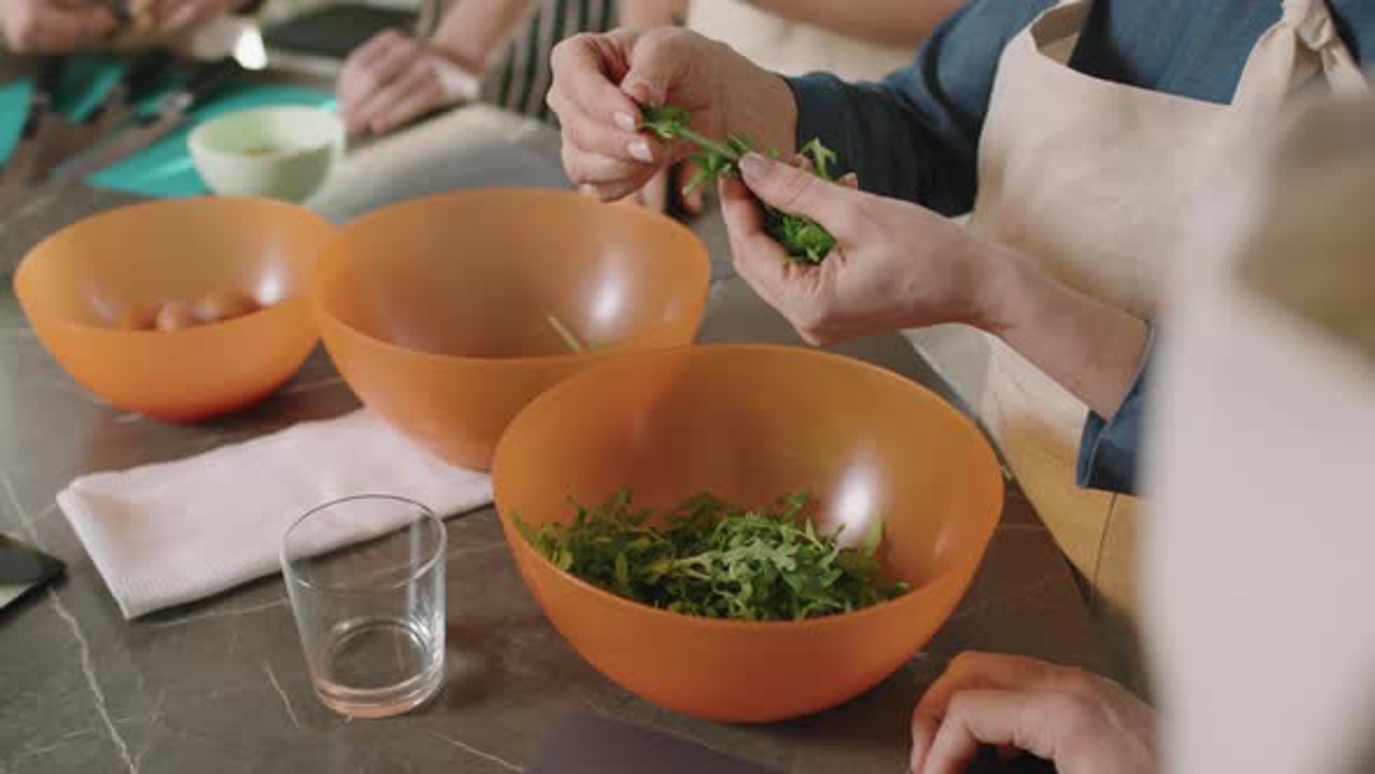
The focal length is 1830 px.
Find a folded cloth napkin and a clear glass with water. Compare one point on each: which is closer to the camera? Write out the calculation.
Folded cloth napkin: pixel (245, 504), depth ≈ 93.1 cm
Clear glass with water: pixel (369, 602), depth ≈ 83.5 cm
Comparison: 83.5 < 93.1
Closer: clear glass with water
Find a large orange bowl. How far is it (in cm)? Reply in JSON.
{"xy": [756, 462], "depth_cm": 95.7}
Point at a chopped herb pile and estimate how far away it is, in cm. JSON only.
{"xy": [716, 560], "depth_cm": 82.9}
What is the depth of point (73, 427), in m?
1.007
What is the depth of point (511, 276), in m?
1.102
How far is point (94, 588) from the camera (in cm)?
88.0
